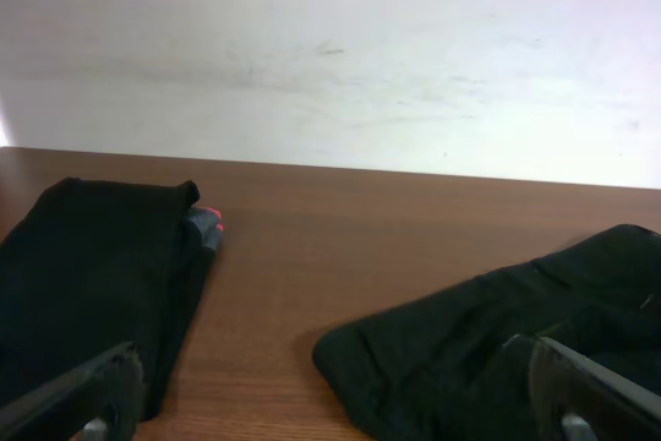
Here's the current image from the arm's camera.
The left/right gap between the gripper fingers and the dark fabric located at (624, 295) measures 10.7 inches right.
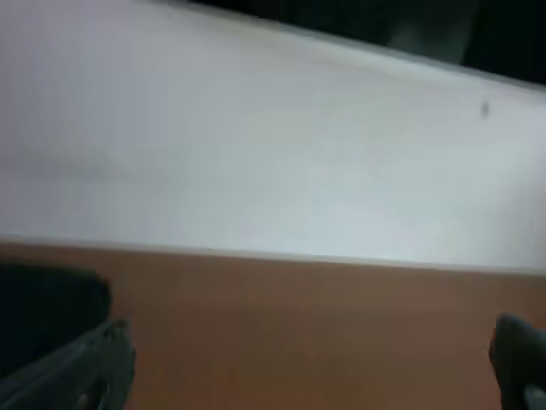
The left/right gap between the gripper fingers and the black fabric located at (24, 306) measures 11.2 inches left.
